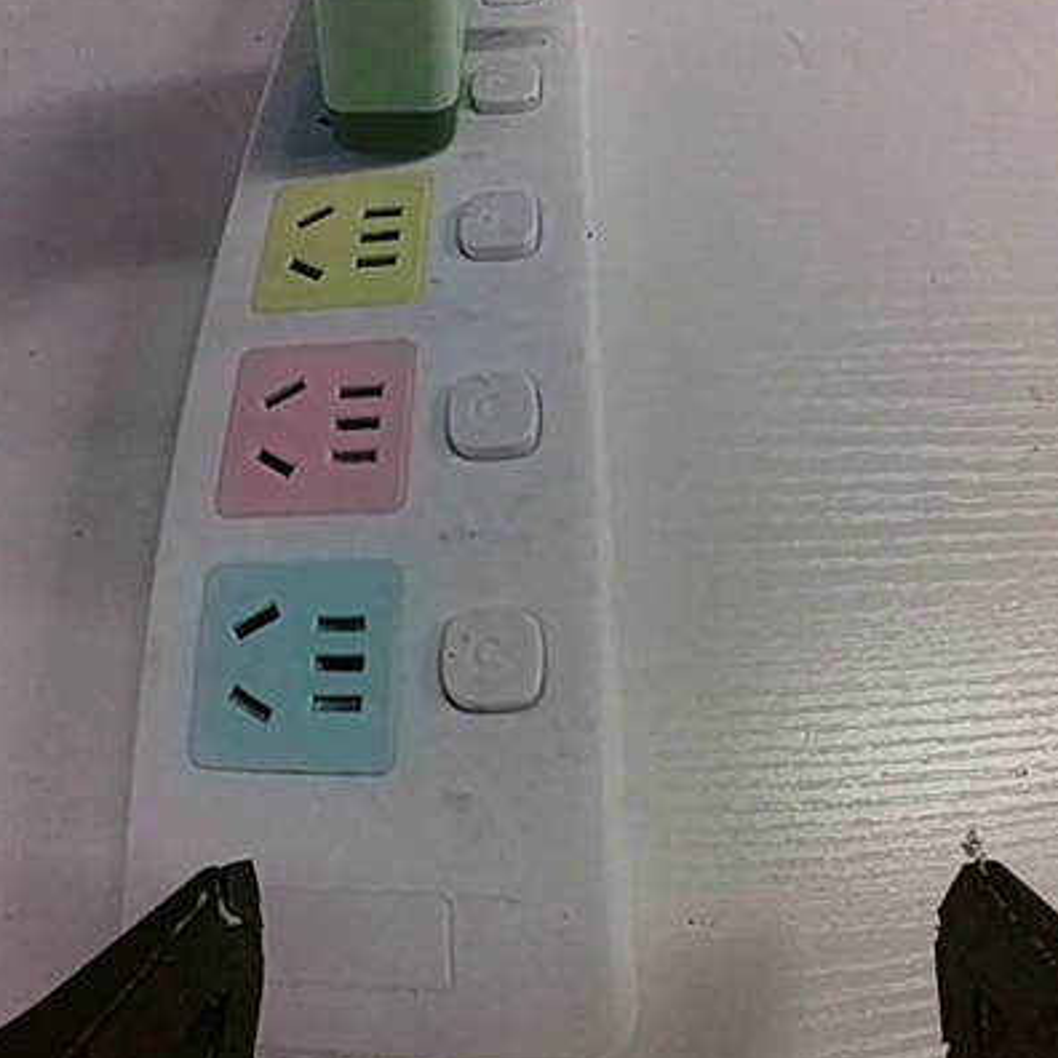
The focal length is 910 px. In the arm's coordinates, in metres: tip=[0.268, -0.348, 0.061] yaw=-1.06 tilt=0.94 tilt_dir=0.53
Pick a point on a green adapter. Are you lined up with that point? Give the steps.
Green adapter: at (394, 6)
Going straight down, the gripper lands at: (606, 928)
Offset right in the image ≈ -0.036 m
Offset up in the image ≈ 0.142 m
Image right, in the arm's axes = (cos(yaw), sin(yaw)) = (cos(-1.06), sin(-1.06)) = (0.489, -0.872)
Image up, in the arm's axes = (-sin(yaw), cos(yaw)) = (0.872, 0.489)
Move = offset right * image right + offset up * image up = -0.036 * (0.489, -0.872) + 0.142 * (0.872, 0.489) = (0.106, 0.101) m
New position = tip + move = (0.268, -0.348) + (0.106, 0.101) = (0.374, -0.247) m
Distance to move = sqrt(0.106^2 + 0.101^2) = 0.146 m
Lined up (within 0.02 m)? 0.146 >= 0.02, so no
